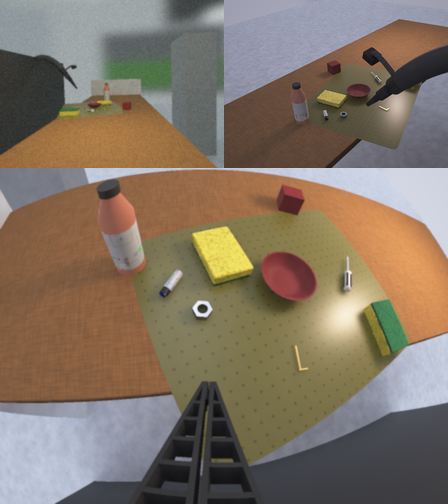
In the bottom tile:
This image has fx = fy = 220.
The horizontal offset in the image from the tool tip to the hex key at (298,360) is 128 millimetres to the right.
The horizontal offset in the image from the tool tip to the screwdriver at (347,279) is 266 millimetres to the right.
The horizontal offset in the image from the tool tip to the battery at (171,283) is 70 millimetres to the left.
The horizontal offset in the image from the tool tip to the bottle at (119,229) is 127 millimetres to the left.
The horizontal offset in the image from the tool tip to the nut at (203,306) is 18 millimetres to the left.
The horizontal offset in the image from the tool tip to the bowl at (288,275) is 132 millimetres to the right.
